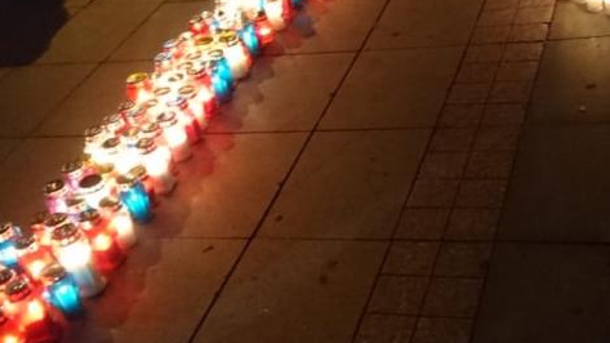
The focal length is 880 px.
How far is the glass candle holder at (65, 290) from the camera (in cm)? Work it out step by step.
Opposite edges: (45, 268), (77, 314)
True size ≈ 20.7 cm
Apparent size = sqrt((77 - 45)^2 + (314 - 268)^2) = 56 px
Distance = focal length * true size / apparent size = 880 * 20.7 / 56 = 325.3 cm
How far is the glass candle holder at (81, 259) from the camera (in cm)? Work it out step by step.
Opposite edges: (60, 223), (97, 295)
True size ≈ 30.5 cm
Apparent size = sqrt((97 - 60)^2 + (295 - 223)^2) = 81 px
Distance = focal length * true size / apparent size = 880 * 30.5 / 81 = 331.4 cm
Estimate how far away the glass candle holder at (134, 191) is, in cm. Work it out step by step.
Opposite edges: (128, 171), (145, 222)
True size ≈ 22.5 cm
Apparent size = sqrt((145 - 128)^2 + (222 - 171)^2) = 54 px
Distance = focal length * true size / apparent size = 880 * 22.5 / 54 = 366.7 cm
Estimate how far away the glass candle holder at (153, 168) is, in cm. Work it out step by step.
Opposite edges: (145, 134), (165, 192)
True size ≈ 26.4 cm
Apparent size = sqrt((165 - 145)^2 + (192 - 134)^2) = 61 px
Distance = focal length * true size / apparent size = 880 * 26.4 / 61 = 380.9 cm
